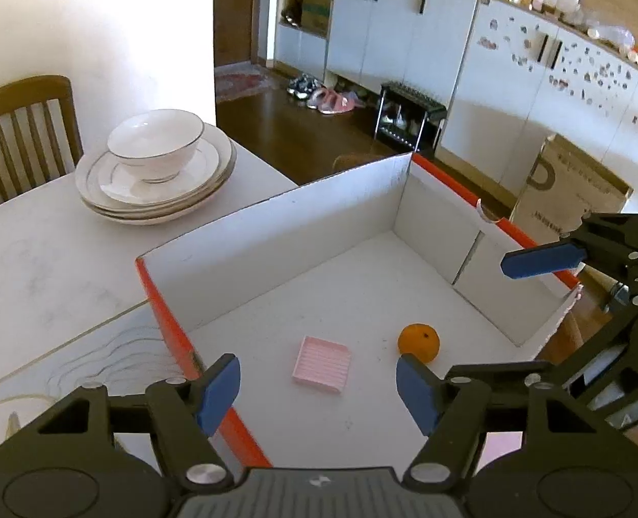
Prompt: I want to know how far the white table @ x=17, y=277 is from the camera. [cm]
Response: 33.8 centimeters

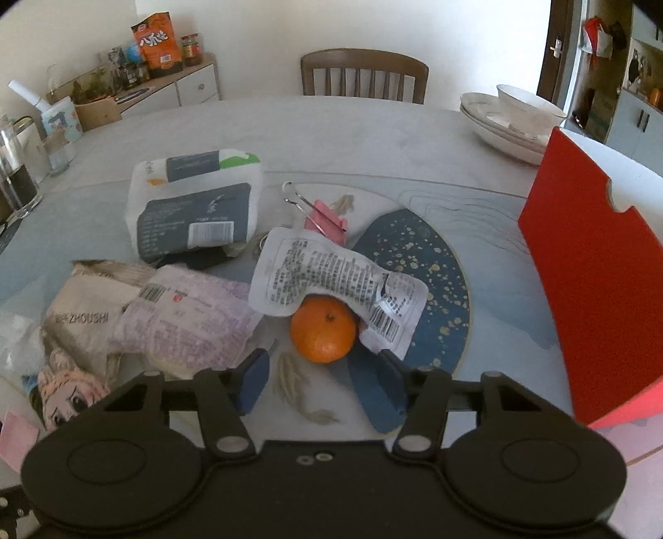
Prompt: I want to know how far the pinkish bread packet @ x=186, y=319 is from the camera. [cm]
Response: 14.3 centimeters

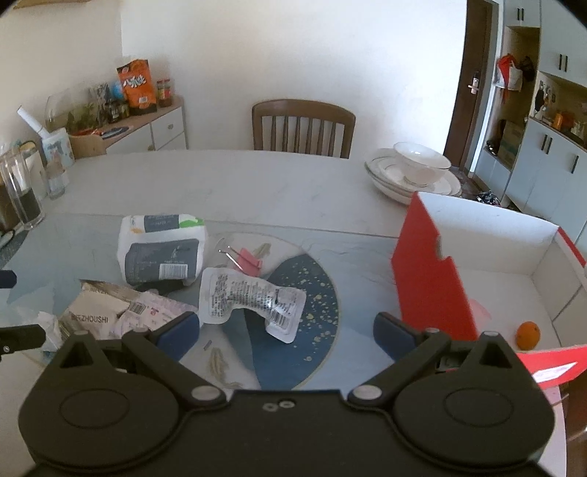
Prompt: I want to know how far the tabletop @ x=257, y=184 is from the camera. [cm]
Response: 50.4 centimeters

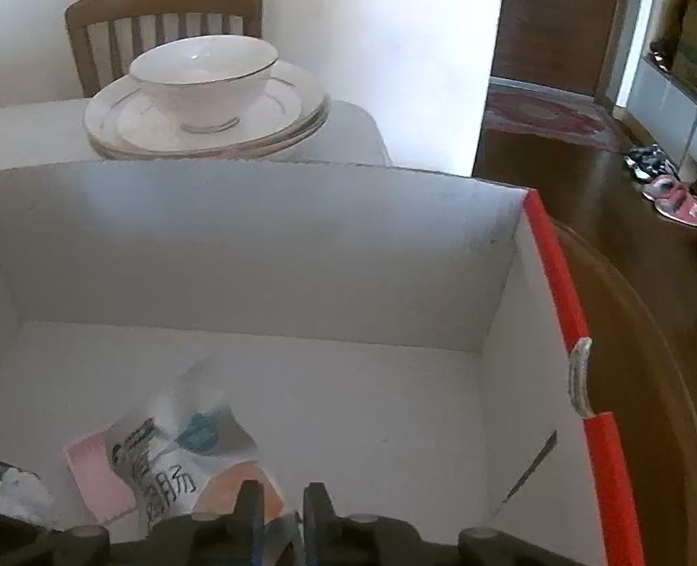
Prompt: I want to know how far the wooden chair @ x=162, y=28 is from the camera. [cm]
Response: 105.0 centimeters

